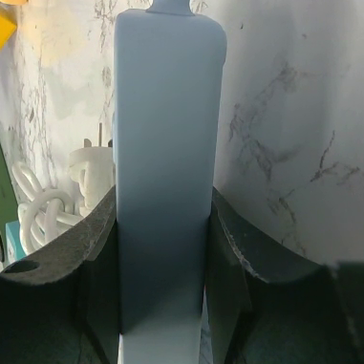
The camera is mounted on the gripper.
claw tip to the light blue power strip at pixel (x=167, y=101) distance ... 65 mm
